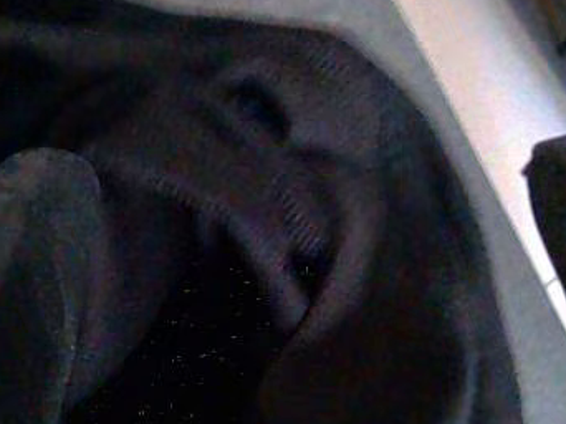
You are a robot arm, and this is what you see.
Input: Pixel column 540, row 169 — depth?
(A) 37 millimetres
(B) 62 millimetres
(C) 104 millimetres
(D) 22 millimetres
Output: C
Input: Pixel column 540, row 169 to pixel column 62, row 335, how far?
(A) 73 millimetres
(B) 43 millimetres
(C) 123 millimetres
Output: A
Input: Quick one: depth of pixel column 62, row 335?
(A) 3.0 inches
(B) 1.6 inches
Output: A
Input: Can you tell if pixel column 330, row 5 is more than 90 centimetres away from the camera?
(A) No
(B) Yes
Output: A
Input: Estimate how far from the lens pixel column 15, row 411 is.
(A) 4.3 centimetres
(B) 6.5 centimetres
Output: B
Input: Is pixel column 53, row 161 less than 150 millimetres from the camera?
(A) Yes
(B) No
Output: A
